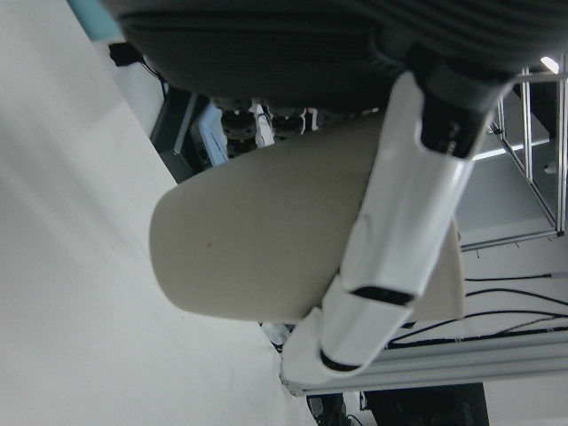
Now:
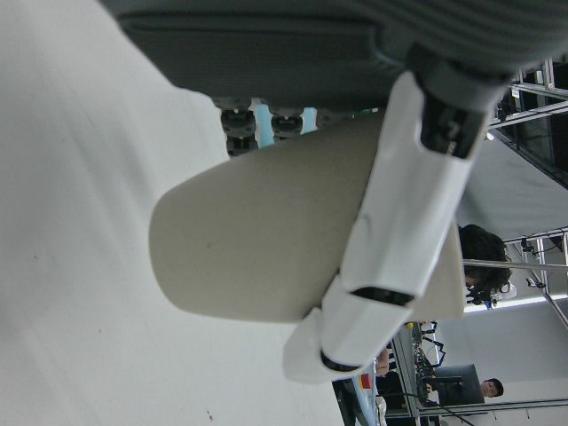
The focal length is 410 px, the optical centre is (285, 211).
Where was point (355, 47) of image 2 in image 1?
on the gripper
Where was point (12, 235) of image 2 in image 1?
out of view
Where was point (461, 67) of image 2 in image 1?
on the gripper
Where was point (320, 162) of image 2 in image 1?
moved
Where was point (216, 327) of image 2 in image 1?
out of view
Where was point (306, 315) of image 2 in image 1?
on the gripper
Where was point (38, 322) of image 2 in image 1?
out of view
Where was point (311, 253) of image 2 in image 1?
moved
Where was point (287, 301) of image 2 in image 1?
moved
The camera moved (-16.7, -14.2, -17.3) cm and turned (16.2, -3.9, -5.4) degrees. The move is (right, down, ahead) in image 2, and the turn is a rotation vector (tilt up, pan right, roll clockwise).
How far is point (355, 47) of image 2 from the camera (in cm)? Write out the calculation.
In image 1: it moves with the camera, so can't triangulate
Depth by eye ≈ 7.4 cm
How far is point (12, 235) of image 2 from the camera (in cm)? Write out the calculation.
In image 1: out of view, so can't triangulate
Depth by eye ≈ 21.1 cm
